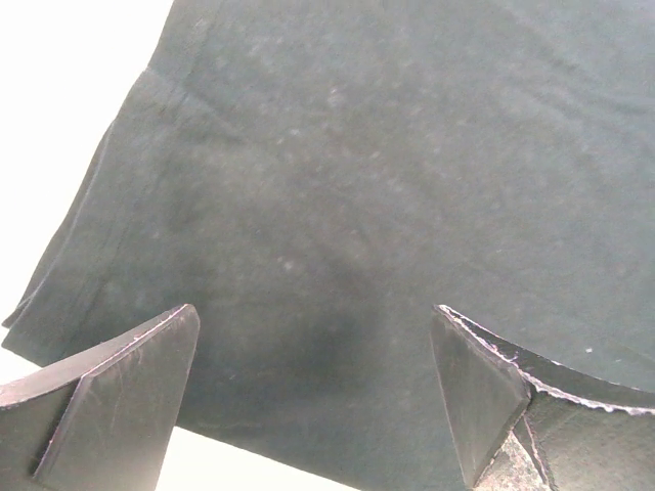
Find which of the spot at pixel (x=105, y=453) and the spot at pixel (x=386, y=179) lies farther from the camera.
The spot at pixel (x=386, y=179)
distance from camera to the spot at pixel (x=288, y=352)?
183 mm
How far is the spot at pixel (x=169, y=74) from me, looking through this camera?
184 mm
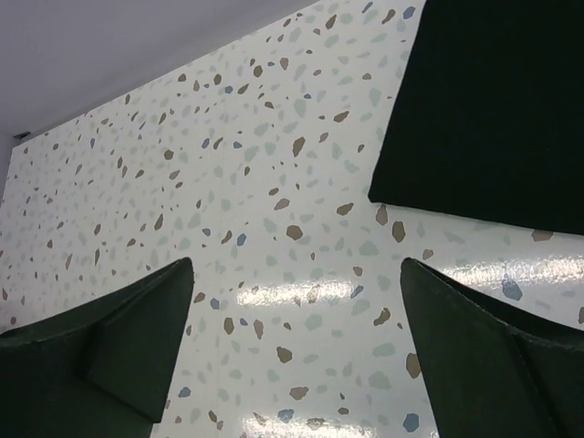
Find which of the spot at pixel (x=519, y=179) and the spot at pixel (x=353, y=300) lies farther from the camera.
The spot at pixel (x=353, y=300)
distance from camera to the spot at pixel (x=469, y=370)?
90 mm
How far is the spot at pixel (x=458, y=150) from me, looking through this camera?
311 mm
